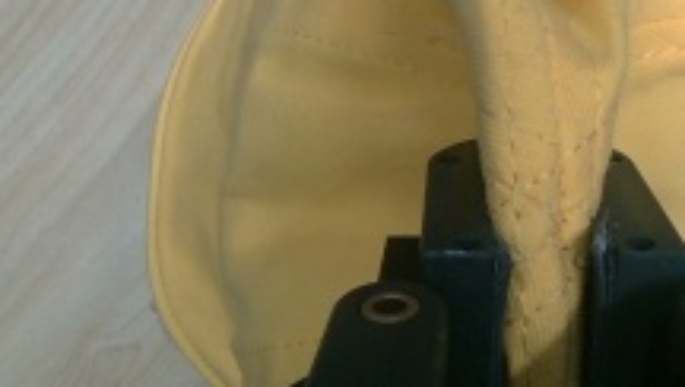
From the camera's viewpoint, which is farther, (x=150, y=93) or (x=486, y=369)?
(x=150, y=93)

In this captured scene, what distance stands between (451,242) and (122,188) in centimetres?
25.2

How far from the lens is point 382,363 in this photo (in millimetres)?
66

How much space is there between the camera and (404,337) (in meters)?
0.069

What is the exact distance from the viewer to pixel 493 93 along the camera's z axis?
8.7 cm

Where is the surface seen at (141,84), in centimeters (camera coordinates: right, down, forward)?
(-8.4, -4.7, 31.1)

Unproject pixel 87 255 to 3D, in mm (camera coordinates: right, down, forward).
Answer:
(-106, 26, 313)

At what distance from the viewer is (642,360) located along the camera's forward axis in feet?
0.253

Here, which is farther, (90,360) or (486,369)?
(90,360)

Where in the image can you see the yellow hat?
(312,115)

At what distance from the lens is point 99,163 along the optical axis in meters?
0.314

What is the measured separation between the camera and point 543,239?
0.083 m

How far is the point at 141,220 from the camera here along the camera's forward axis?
1.009ft

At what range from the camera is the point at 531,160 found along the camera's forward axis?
3.31 inches

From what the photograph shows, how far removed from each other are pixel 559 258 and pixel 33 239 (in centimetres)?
28.5

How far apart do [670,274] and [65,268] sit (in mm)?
286
